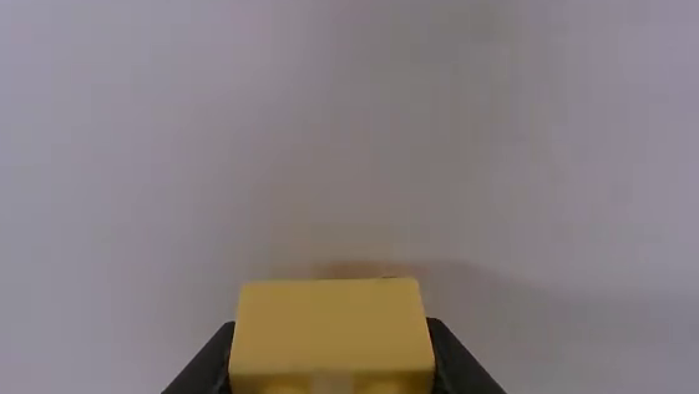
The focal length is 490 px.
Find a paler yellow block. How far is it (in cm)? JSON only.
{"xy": [332, 368], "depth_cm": 7.7}
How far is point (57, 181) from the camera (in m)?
0.100
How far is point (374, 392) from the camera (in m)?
0.079
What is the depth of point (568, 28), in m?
0.080
